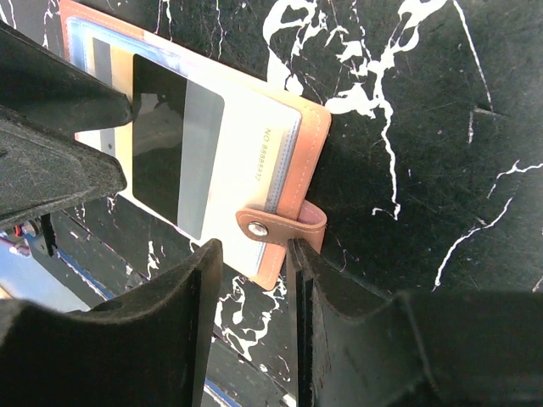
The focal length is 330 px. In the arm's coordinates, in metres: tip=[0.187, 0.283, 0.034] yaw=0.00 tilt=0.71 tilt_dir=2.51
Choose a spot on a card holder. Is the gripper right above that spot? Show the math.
Card holder: pixel (283, 216)
Where the gripper would land: (265, 235)
Offset right in the picture: about 0.008 m
Offset up in the picture: about 0.011 m
Picture right, in the arm's axes = (cos(yaw), sin(yaw)) = (cos(0.00), sin(0.00)) = (1.000, 0.000)
Picture up, in the arm's axes = (-sin(yaw), cos(yaw)) = (0.000, 1.000)
Move = offset right * picture right + offset up * picture up = 0.008 * (1.000, 0.000) + 0.011 * (0.000, 1.000) = (0.008, 0.011) m
Goal = tip + move = (0.187, 0.283) + (0.008, 0.011) = (0.195, 0.294) m
Length of the move = sqrt(0.008^2 + 0.011^2) = 0.014 m
Lined up (within 0.02 m)? 0.014 < 0.02, so yes
